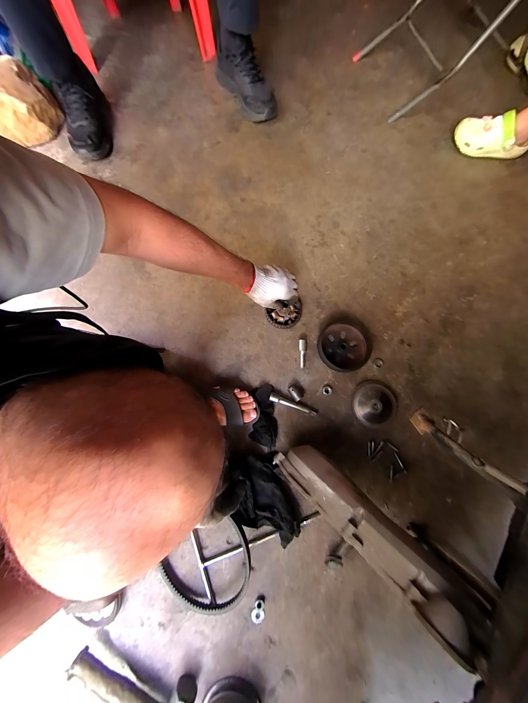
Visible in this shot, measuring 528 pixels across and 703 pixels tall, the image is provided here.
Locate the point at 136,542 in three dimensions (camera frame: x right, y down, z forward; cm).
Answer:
(-6.8, 10.1, 11.9)

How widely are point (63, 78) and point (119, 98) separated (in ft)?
0.83

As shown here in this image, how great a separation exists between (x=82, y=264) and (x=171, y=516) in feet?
0.85

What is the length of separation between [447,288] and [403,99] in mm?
756

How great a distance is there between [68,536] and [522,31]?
6.116ft

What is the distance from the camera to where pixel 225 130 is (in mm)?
778

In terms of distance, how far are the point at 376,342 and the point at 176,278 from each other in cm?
60.2

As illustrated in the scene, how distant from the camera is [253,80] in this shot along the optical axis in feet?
2.38

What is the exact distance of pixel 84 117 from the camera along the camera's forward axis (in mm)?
691

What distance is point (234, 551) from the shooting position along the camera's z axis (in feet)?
1.74

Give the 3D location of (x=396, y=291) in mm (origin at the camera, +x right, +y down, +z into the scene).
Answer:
(394, -179, 669)

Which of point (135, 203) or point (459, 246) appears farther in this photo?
point (459, 246)

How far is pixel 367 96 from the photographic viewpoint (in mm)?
828

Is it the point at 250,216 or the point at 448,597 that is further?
the point at 250,216

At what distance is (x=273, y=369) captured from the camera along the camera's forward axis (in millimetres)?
612

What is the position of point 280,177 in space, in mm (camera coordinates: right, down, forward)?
(53, -565, 729)

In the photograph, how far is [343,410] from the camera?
597mm

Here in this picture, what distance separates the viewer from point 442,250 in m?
0.70

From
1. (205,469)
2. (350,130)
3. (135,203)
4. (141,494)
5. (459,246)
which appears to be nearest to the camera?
(141,494)

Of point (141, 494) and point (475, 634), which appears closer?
point (141, 494)

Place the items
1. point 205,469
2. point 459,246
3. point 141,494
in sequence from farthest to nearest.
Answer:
point 459,246, point 205,469, point 141,494

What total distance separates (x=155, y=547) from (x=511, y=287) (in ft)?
3.35

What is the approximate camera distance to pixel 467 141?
74.9 centimetres
